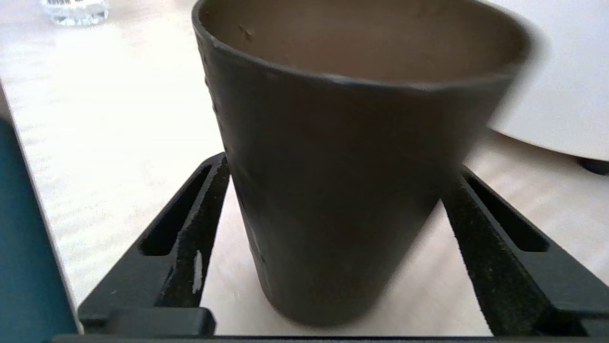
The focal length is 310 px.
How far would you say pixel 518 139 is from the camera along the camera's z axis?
0.211 meters

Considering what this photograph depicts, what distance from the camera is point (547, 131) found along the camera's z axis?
198 mm

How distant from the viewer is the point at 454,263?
15.2 cm

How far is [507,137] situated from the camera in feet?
0.748

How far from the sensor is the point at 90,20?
371mm

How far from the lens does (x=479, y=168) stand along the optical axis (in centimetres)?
20.4

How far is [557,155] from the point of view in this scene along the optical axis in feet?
0.701

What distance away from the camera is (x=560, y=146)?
196 mm
